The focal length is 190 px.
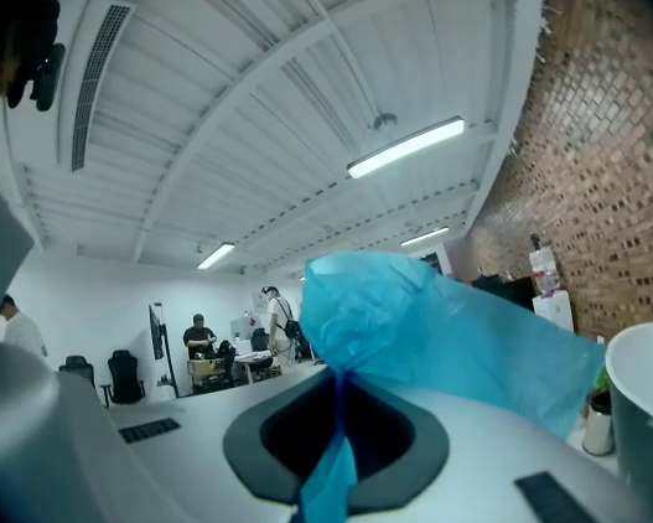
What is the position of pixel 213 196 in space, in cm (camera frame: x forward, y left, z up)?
(215.3, 143.1, 83.6)

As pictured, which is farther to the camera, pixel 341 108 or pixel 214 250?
pixel 214 250

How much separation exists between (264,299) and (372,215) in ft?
11.16

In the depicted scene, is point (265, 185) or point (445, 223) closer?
point (265, 185)

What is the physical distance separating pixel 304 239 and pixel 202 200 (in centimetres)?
217.3

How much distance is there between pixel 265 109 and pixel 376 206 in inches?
92.08

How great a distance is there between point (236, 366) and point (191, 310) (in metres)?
1.45

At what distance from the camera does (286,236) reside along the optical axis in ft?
12.03

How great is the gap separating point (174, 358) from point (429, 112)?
17.070 feet

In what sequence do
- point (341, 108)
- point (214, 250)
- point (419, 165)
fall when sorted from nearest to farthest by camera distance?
point (341, 108) < point (419, 165) < point (214, 250)

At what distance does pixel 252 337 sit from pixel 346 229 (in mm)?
2992

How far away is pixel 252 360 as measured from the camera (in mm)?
2584

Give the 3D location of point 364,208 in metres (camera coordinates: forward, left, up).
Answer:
(3.209, -0.670, 0.939)

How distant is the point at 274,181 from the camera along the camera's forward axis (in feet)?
7.15

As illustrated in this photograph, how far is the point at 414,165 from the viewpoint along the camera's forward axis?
7.138 feet

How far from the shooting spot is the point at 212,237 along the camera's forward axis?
3031mm

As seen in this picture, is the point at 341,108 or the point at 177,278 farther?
the point at 177,278

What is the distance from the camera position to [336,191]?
243.6cm

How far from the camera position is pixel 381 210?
3327 mm

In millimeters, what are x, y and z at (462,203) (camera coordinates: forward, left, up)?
(3354, -2888, 1291)

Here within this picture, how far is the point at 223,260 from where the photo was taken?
3.77 m

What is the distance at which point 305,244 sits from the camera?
4.28 meters

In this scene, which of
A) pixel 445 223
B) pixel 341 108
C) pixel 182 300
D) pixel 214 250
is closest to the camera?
pixel 341 108
